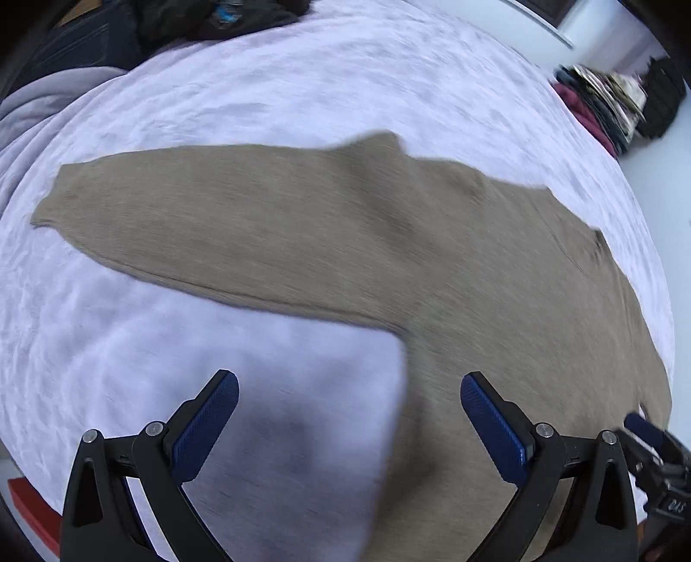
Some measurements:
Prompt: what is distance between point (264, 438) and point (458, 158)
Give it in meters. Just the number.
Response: 0.29

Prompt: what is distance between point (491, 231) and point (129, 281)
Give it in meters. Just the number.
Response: 0.28

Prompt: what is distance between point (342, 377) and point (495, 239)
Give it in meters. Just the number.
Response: 0.16

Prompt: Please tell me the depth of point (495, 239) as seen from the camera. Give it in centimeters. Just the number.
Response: 19

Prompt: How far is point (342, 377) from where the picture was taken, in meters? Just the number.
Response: 0.15

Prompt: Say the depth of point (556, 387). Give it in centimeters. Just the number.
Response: 16

